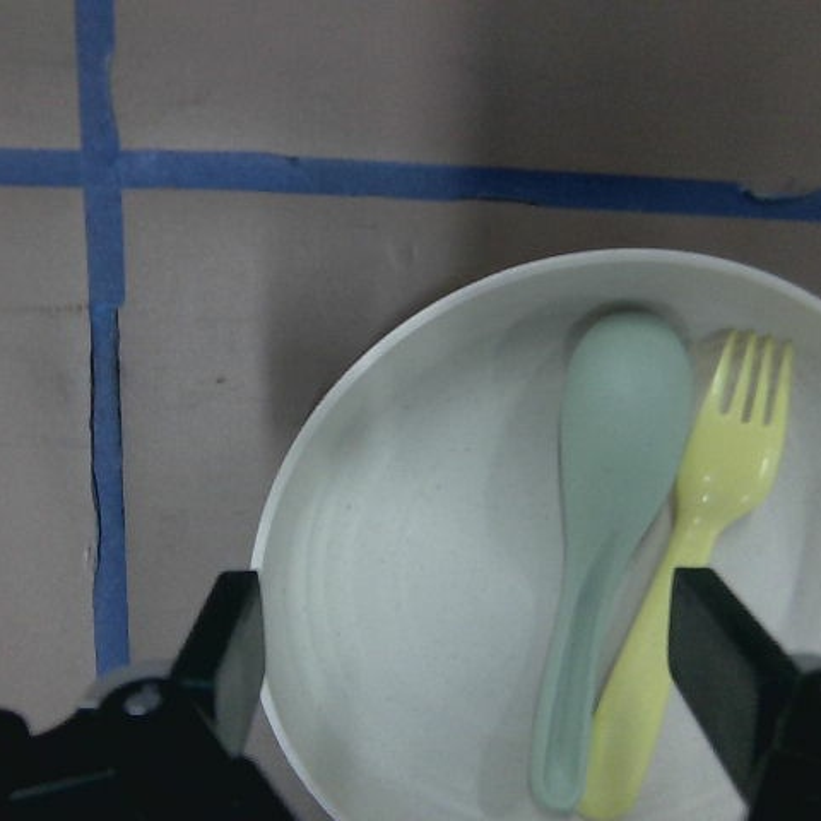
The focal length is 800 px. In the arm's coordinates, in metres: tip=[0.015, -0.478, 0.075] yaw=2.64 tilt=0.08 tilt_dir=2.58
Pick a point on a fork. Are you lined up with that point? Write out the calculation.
Fork: at (727, 471)
Spot straight below the gripper: (433, 482)
Gap right in the picture: about 0.079 m
Gap up in the picture: about 0.007 m
Picture right, in the arm's axes = (cos(yaw), sin(yaw)) = (cos(2.64), sin(2.64)) = (-0.877, 0.481)
Picture up, in the arm's axes = (-sin(yaw), cos(yaw)) = (-0.481, -0.877)
Move = gap right * picture right + gap up * picture up = 0.079 * (-0.877, 0.481) + 0.007 * (-0.481, -0.877) = (-0.073, 0.032) m
Goal = tip + move = (0.015, -0.478) + (-0.073, 0.032) = (-0.058, -0.446) m
Distance to move = sqrt((-0.073)^2 + 0.032^2) = 0.080 m
Lined up (within 0.02 m)? 0.080 >= 0.02, so no
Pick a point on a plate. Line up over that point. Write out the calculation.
Plate: at (407, 546)
Spot straight below the gripper: (433, 482)
Gap right in the picture: about -0.007 m
Gap up in the picture: about -0.020 m
Picture right, in the arm's axes = (cos(yaw), sin(yaw)) = (cos(2.64), sin(2.64)) = (-0.877, 0.481)
Picture up, in the arm's axes = (-sin(yaw), cos(yaw)) = (-0.481, -0.877)
Move = gap right * picture right + gap up * picture up = -0.007 * (-0.877, 0.481) + (-0.020) * (-0.481, -0.877) = (0.016, 0.014) m
Goal = tip + move = (0.015, -0.478) + (0.016, 0.014) = (0.031, -0.464) m
Distance to move = sqrt(0.016^2 + 0.014^2) = 0.021 m
Already lined up (within 0.02 m)? 0.021 >= 0.02, so no
